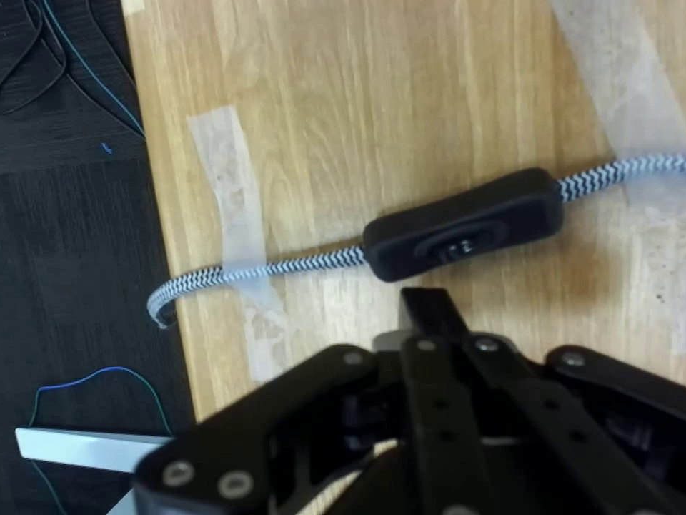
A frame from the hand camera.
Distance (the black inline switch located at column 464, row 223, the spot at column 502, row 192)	15 millimetres.
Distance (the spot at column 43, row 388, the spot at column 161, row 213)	1253 millimetres.
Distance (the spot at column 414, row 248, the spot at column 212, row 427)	78 millimetres.
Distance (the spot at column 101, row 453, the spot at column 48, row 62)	859 millimetres.
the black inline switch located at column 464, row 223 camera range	145 millimetres.
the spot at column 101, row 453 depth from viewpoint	1213 millimetres.
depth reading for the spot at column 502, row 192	147 millimetres.
